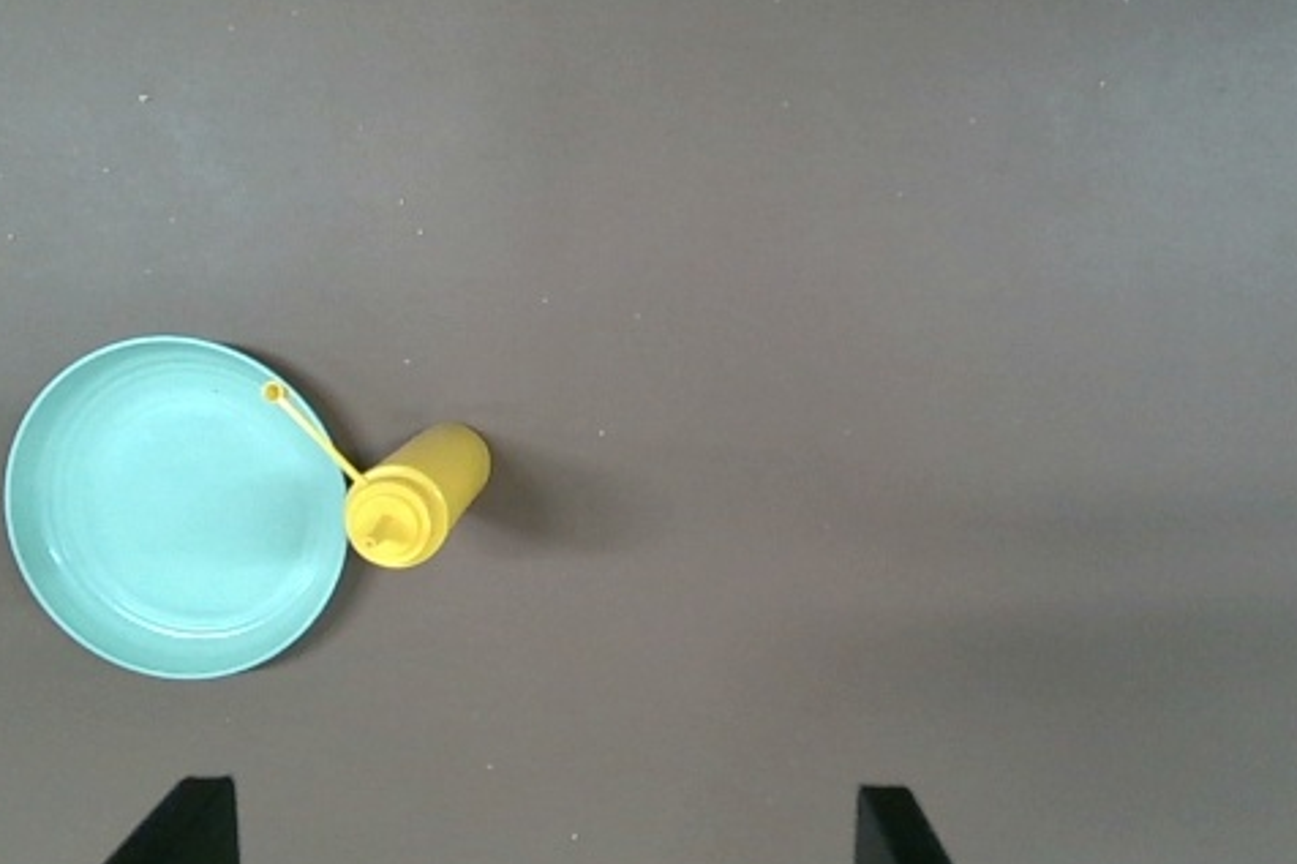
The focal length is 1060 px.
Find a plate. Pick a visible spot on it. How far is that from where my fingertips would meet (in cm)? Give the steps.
Where the fingertips would meet: at (555, 808), depth: about 16.4 cm
Plate: at (173, 508), depth: about 61.0 cm
Ahead = object depth - fingertip depth = 61.0 - 16.4 = 44.6 cm
Right of the fingertips: about -25.2 cm
Down from the fingertips: about -1.1 cm
Straight-line distance = sqrt(ahead^2 + right^2 + down^2) = sqrt(44.6^2 + (-25.2)^2 + (-1.1)^2) = 51.2 cm
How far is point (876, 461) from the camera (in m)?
0.604
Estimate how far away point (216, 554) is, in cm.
61.3
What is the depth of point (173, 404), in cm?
60.2
